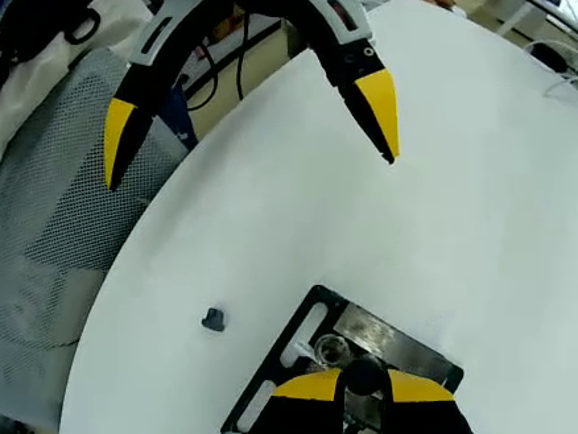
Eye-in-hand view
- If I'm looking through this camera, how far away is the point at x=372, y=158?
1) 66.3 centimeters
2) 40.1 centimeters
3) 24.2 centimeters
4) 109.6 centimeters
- 3) 24.2 centimeters
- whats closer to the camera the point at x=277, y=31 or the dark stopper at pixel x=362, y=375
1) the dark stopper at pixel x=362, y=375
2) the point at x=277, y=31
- 1) the dark stopper at pixel x=362, y=375
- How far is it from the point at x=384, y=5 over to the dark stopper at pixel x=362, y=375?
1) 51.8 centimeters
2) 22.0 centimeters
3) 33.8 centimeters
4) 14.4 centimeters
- 1) 51.8 centimeters
